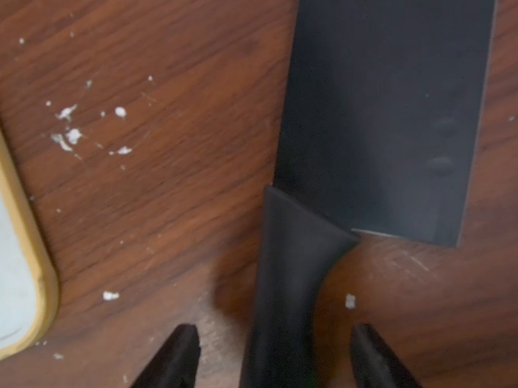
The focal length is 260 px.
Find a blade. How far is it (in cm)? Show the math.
Pixel: (393, 35)
Endpoints: (289, 68), (482, 96)
Size in the image = sqrt((482 - 289)^2 + (96 - 68)^2) = 195 px
True size: about 6.8 cm
Distance from the camera = focal length * true size / size in the image = 260 * 6.8 / 195 = 9.1 cm
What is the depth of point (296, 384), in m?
0.092
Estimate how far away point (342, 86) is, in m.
0.098
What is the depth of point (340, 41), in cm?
9.8
